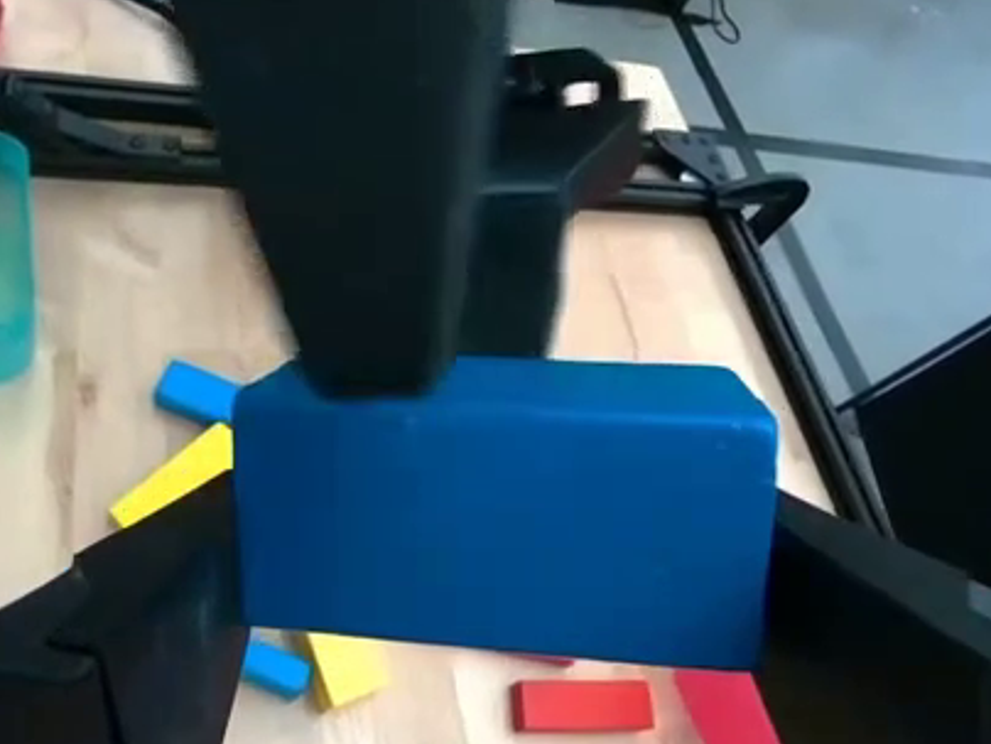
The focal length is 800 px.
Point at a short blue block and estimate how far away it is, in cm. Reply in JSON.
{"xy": [278, 671], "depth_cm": 37.3}
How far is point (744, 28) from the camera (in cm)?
256.0
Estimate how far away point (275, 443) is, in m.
0.088
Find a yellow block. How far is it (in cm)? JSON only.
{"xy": [349, 656], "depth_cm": 38.1}
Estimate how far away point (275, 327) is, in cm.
49.5
